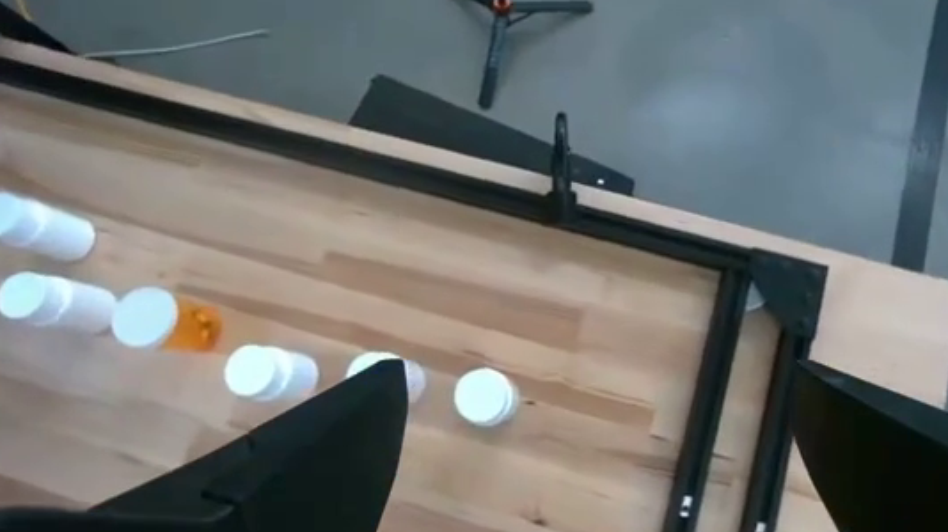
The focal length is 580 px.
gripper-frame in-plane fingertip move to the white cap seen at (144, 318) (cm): left by 30.8; down by 11.5
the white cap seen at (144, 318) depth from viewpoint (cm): 41.7
